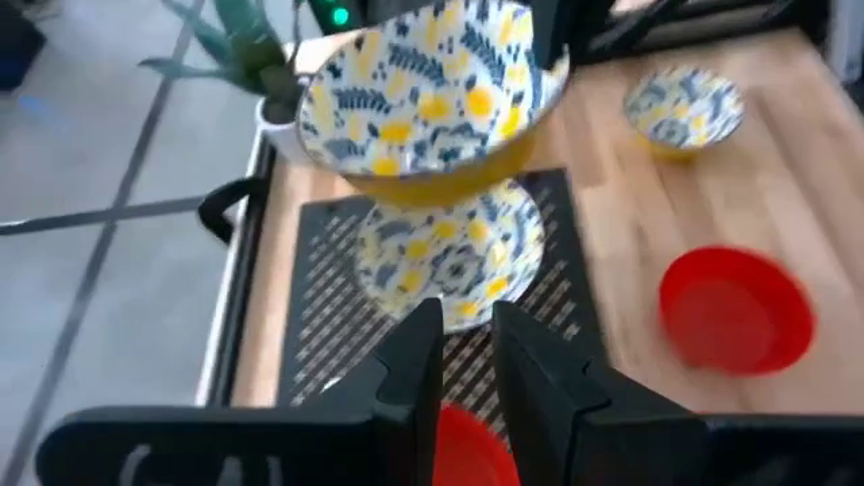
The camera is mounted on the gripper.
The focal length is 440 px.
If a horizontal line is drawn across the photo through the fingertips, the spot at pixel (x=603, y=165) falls above it.
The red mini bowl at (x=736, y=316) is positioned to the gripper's right.
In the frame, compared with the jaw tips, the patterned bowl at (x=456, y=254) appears higher.
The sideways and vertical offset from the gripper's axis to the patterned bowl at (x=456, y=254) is 4 mm right and 47 mm down.
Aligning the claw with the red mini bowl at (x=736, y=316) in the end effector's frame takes 278 mm right and 149 mm down.
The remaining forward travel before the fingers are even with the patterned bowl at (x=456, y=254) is 173 mm.
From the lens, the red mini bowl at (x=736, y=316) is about 415 mm away.
